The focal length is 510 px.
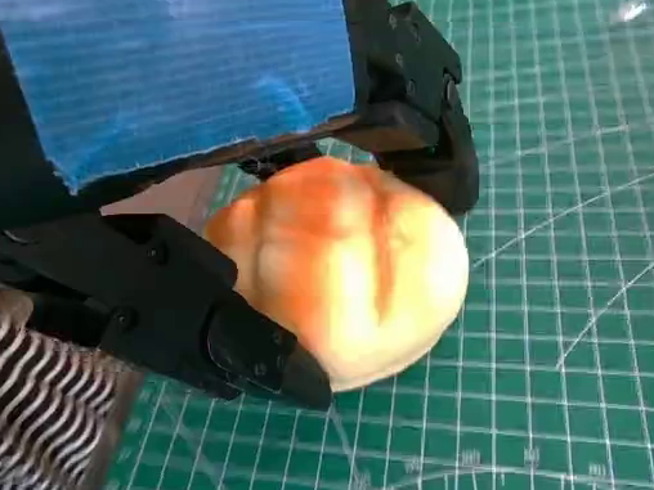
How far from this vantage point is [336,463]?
14.5cm

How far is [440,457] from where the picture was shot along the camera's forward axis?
0.138 meters

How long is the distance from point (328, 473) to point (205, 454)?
0.040 metres

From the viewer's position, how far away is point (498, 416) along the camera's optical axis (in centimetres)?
14.1

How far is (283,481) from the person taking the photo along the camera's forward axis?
0.146 metres

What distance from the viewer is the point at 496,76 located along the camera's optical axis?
8.85 inches

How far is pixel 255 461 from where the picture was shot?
5.95 inches

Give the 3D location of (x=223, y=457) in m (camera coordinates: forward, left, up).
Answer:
(0.154, 0.032, -0.065)

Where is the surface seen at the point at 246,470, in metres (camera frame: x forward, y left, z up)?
(0.150, 0.024, -0.067)

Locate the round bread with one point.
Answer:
[346,268]

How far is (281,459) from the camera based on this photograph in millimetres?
149

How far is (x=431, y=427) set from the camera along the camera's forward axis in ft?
0.473
